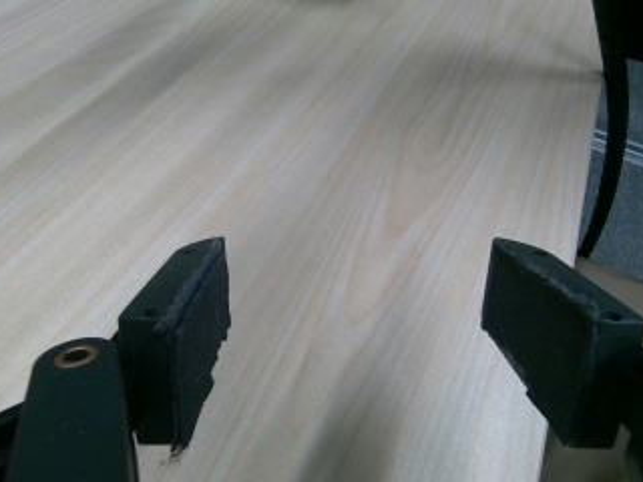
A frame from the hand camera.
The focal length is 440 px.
Which lies at a shorter distance from the camera: pixel (264, 336) or pixel (573, 436)?
=> pixel (573, 436)
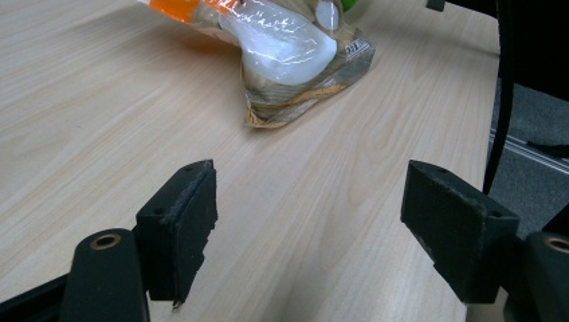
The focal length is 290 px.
Which lies at a shorter distance from the camera: pixel (212, 18) or pixel (428, 93)?
=> pixel (212, 18)
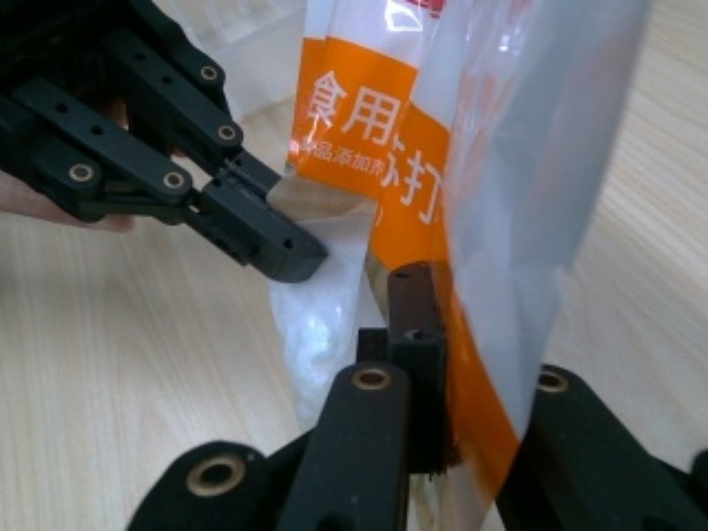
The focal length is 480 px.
Which lies at a shorter distance from the camera: pixel (428, 370) or pixel (607, 182)?
=> pixel (428, 370)
